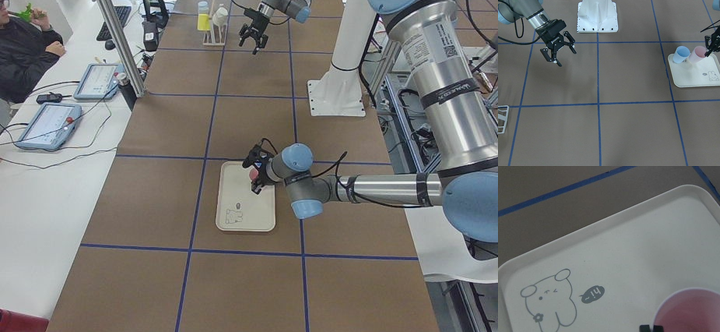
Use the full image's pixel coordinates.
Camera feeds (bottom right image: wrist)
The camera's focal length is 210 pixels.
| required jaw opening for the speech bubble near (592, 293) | 1.6 cm |
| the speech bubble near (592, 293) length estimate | 2.8 cm |
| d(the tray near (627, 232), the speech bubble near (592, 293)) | 8.9 cm |
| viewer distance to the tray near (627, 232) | 28.4 cm |
